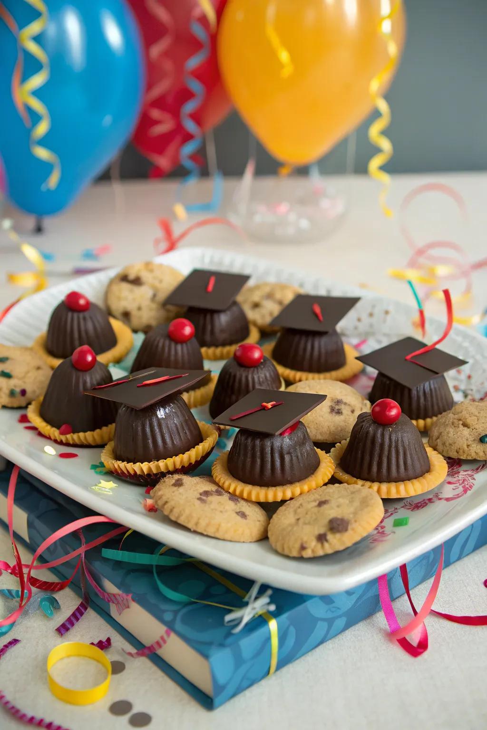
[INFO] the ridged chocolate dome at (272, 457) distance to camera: 62.2 cm
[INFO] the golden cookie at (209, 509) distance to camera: 59.3 cm
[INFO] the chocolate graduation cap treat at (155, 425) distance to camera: 64.5 cm
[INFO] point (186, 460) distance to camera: 64.8 cm
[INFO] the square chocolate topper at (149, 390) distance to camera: 64.8 cm
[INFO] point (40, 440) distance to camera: 68.7 cm
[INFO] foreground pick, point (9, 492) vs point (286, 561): Point (286, 561)
